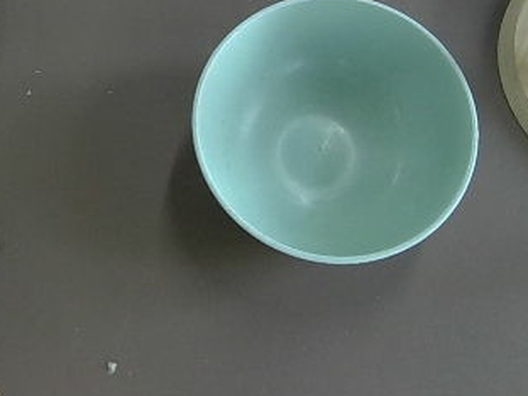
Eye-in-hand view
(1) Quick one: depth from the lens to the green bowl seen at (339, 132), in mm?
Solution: I'd estimate 419 mm.
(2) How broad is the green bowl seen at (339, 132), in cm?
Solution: Maybe 13.3 cm.
